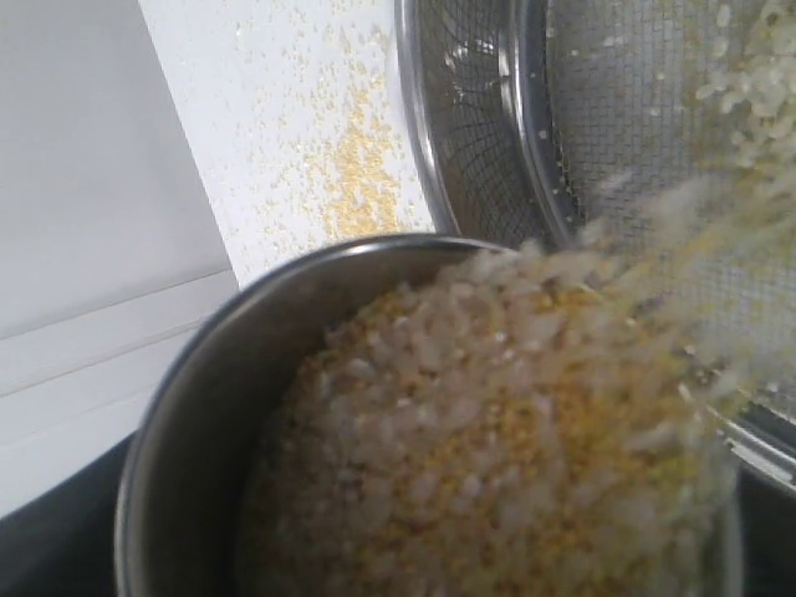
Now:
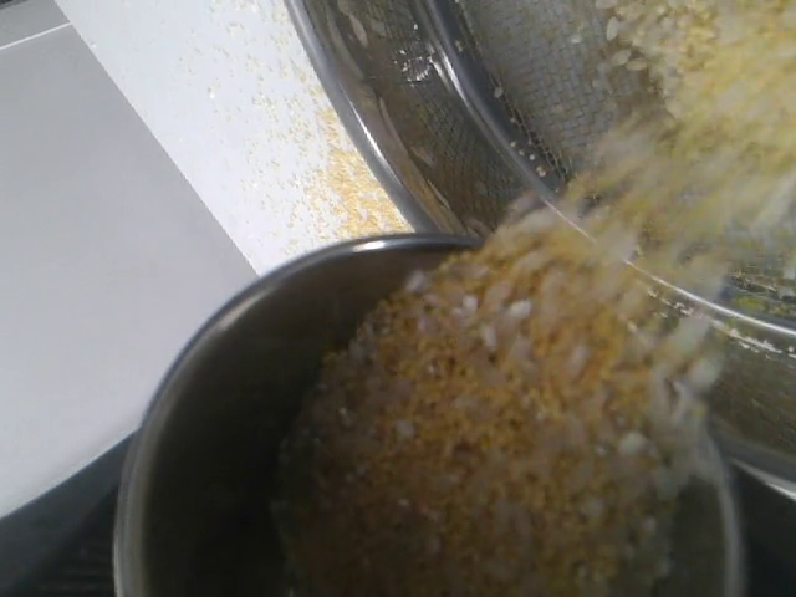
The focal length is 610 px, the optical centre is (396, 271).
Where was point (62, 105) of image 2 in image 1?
out of view
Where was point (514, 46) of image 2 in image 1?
[588, 97]
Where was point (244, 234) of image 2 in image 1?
[218, 178]
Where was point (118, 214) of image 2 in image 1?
[77, 112]
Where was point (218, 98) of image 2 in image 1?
[244, 37]
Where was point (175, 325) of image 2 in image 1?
[102, 243]
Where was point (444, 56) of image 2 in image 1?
[517, 82]
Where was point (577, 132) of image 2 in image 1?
[618, 196]
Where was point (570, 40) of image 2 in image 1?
[647, 110]
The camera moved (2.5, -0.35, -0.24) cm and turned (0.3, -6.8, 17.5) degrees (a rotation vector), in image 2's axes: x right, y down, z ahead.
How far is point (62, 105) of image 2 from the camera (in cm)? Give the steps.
Same point in image 1: out of view, so can't triangulate
Estimated depth: about 92.2 cm
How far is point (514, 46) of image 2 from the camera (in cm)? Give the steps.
Same point in image 1: (588, 97)
Lens distortion: small
Without the rotation = (588, 97) rotated by (-0.3, 6.8, -17.5) degrees = (605, 31)
Shift in x = 605 - 514 = 91 px
Pixels from centre = 605 - 396 = 209 px
Depth = (focal length * move right - pixels from centre * move ahead) / shift = (610 * 2.5 - 209 * (-0.24)) / 91 = (1525 - (-50.16)) / 91 = 1575.16 / 91 = 17.3 cm
